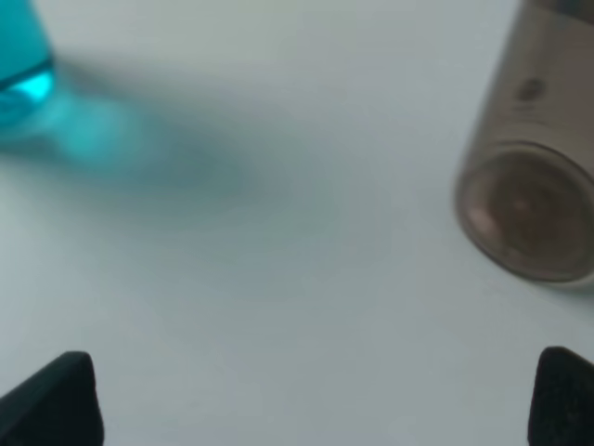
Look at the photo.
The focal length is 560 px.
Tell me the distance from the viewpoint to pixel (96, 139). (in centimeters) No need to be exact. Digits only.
25
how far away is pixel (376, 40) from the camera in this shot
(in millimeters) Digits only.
287
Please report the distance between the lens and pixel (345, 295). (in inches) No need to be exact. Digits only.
9
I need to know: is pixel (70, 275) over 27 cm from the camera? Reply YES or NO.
NO.
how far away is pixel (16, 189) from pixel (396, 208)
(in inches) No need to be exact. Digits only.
6
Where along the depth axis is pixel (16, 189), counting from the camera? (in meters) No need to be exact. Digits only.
0.23
